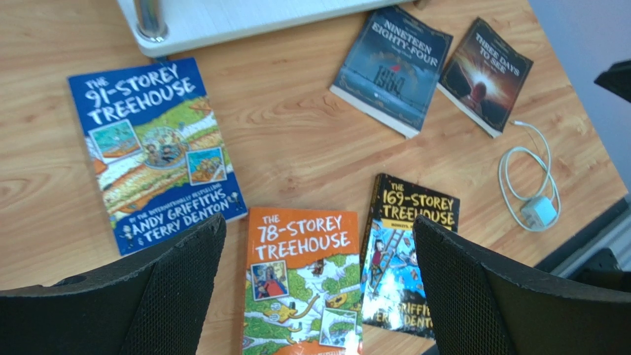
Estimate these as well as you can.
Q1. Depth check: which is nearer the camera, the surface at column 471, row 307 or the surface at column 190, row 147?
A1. Looks like the surface at column 471, row 307.

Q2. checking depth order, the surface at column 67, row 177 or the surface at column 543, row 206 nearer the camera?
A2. It's the surface at column 67, row 177.

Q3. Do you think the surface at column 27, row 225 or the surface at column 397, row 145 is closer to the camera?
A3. The closer one is the surface at column 27, row 225.

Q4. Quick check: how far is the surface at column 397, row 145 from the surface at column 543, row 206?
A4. I get 27.9 cm.

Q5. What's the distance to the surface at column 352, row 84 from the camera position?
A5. Maybe 46.2 cm.

